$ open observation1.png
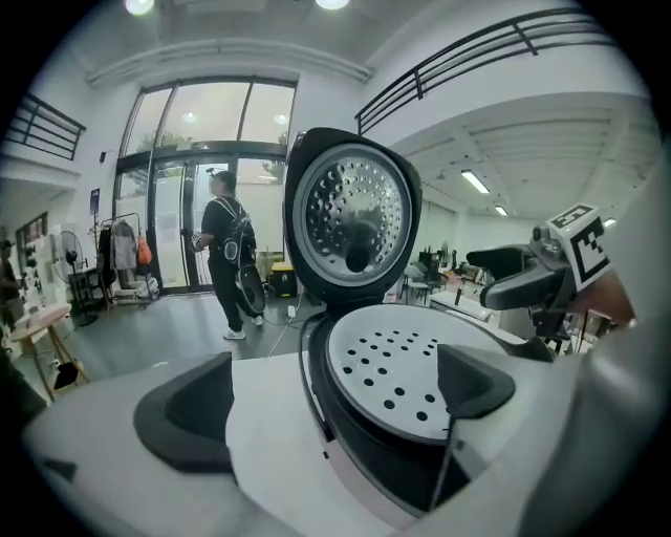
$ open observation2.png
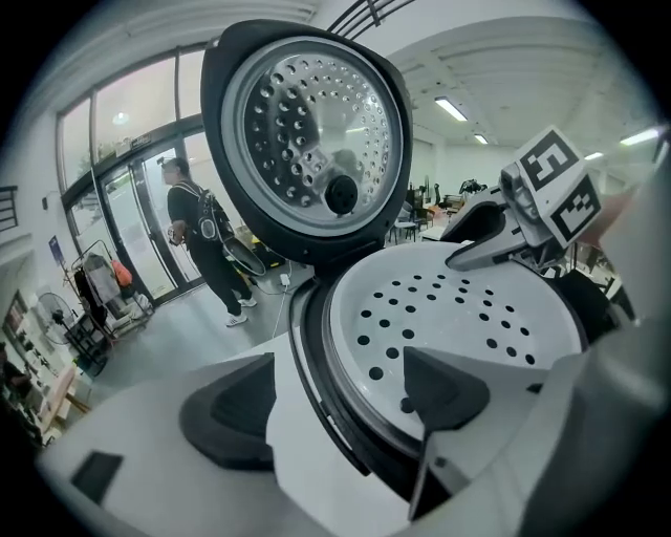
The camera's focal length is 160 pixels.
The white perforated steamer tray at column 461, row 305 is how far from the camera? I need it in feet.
Around 0.4 feet

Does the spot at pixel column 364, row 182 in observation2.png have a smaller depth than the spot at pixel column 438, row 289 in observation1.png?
Yes

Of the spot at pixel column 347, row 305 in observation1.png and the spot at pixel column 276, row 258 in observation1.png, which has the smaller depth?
The spot at pixel column 347, row 305 in observation1.png

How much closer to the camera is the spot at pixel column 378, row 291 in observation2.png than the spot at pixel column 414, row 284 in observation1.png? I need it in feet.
10.4 feet

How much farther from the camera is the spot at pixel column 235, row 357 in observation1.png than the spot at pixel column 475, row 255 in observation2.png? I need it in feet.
3.6 feet

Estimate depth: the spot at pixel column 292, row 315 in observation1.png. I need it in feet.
Around 6.7 feet

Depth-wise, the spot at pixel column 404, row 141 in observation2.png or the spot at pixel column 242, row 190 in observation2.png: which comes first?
The spot at pixel column 242, row 190 in observation2.png

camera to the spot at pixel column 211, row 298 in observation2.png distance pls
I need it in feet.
Around 6.5 feet

